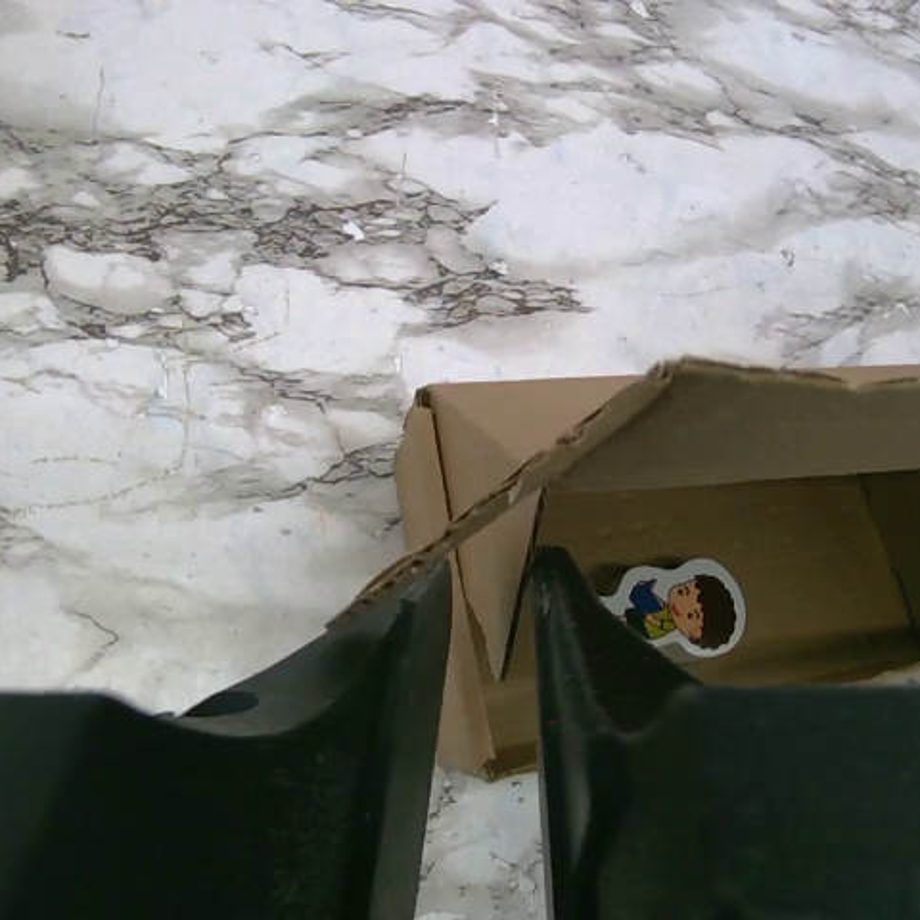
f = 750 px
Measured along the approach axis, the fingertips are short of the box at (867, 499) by 9.0 cm.
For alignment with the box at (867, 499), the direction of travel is right.
